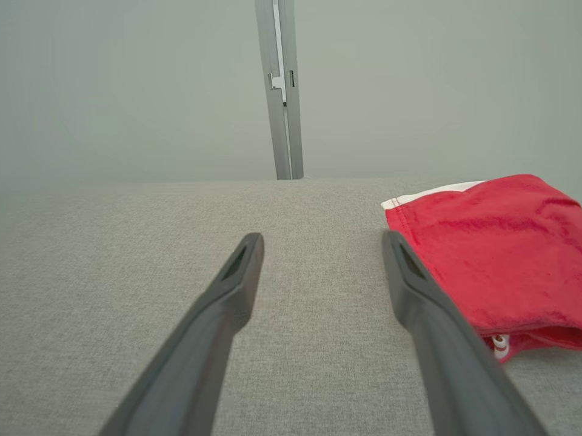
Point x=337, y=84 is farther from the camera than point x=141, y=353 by 44.9 centimeters.
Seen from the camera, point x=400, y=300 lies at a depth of 8.3 centimeters.
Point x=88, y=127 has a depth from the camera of 80.5 centimeters.
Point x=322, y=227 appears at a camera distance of 34.9 centimeters.
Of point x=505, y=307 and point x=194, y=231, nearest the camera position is point x=505, y=307.
